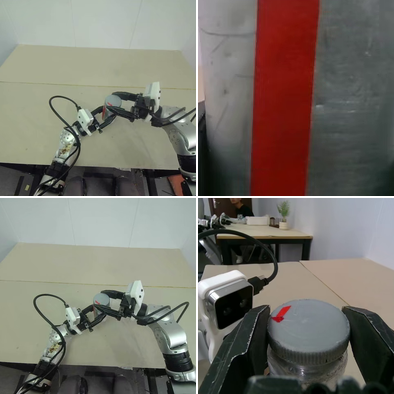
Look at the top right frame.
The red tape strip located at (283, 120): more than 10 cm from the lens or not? No
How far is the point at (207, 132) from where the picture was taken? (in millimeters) Approximately 74 mm
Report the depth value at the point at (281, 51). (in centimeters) Approximately 6.0 cm
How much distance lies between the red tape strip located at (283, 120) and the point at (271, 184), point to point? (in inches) Approximately 0.4 in
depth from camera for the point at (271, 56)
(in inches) Approximately 2.4 in
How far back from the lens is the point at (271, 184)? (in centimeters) Approximately 6.5 cm
